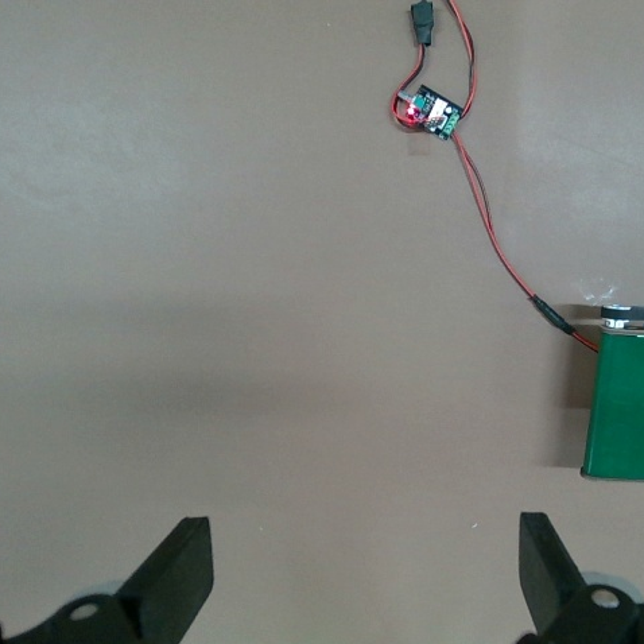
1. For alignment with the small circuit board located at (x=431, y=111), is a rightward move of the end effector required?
Yes
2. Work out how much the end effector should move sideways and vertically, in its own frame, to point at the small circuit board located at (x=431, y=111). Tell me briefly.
Move the gripper 3.9 cm right and 24.6 cm up.
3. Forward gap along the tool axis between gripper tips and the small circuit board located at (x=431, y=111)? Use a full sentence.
In the gripper's forward direction, the gap from the tips to the small circuit board located at (x=431, y=111) measures 37.4 cm.
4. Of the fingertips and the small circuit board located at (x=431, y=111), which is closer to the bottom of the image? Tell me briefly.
The fingertips are nearer the bottom of the image than the small circuit board located at (x=431, y=111).
